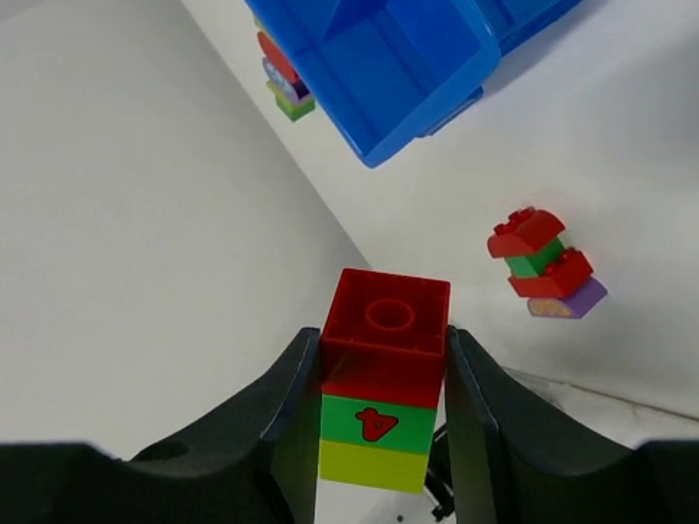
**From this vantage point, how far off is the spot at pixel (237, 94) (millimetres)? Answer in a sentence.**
The estimated depth of the spot at pixel (237, 94) from the camera is 939 millimetres.

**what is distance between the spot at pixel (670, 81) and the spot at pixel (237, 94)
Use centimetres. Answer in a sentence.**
The straight-line distance between the spot at pixel (670, 81) and the spot at pixel (237, 94) is 79.0 centimetres.

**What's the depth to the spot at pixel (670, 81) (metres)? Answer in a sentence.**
The distance between the lens and the spot at pixel (670, 81) is 0.247 metres.

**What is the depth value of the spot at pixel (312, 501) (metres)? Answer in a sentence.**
The spot at pixel (312, 501) lies at roughly 0.116 metres from the camera.

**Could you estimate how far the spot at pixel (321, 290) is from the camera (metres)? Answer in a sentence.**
The spot at pixel (321, 290) has a depth from the camera of 0.975 metres.

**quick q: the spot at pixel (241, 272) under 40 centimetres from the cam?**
nope

